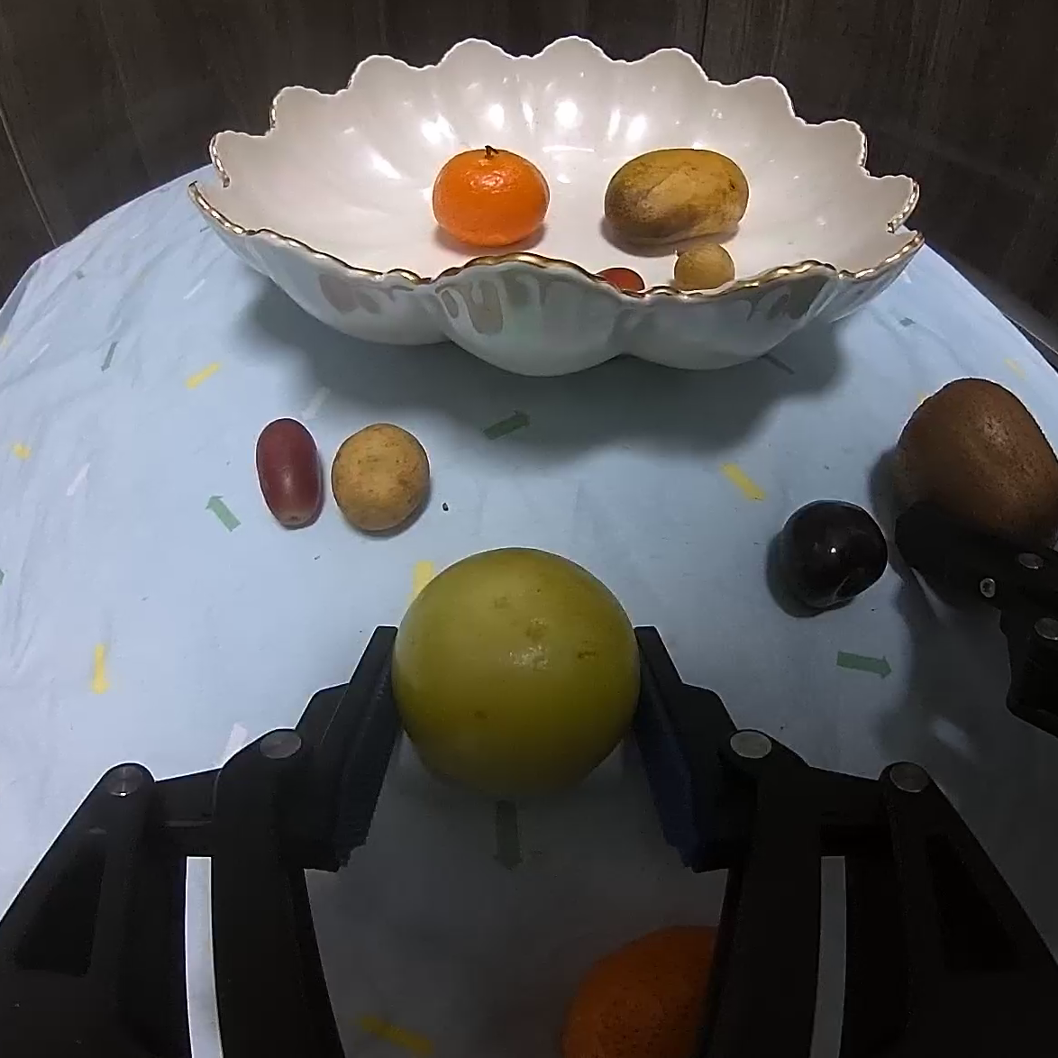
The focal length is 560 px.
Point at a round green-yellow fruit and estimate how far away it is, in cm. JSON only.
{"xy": [513, 661], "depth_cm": 8.3}
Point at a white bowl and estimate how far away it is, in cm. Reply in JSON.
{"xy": [323, 201], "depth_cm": 21.2}
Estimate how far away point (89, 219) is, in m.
0.34
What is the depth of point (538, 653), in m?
0.08
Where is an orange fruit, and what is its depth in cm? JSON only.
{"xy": [487, 197], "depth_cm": 18.6}
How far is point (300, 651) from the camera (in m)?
0.12
